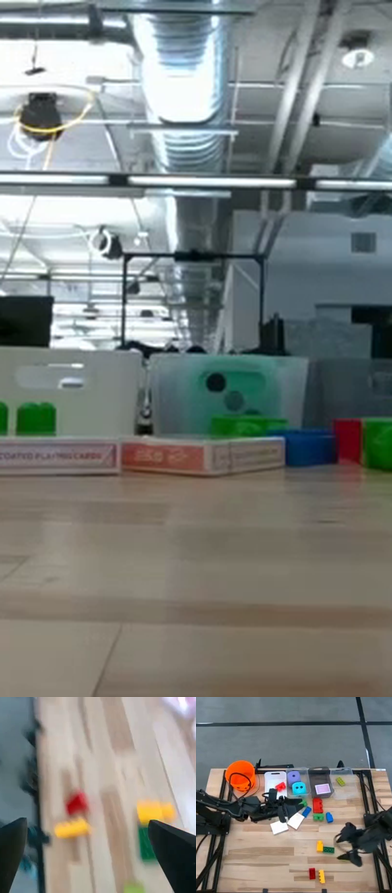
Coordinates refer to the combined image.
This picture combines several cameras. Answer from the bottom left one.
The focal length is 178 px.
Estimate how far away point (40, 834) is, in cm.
39.9
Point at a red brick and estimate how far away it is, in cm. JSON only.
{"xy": [76, 801], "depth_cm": 37.4}
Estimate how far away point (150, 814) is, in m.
0.298
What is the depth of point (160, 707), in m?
0.379
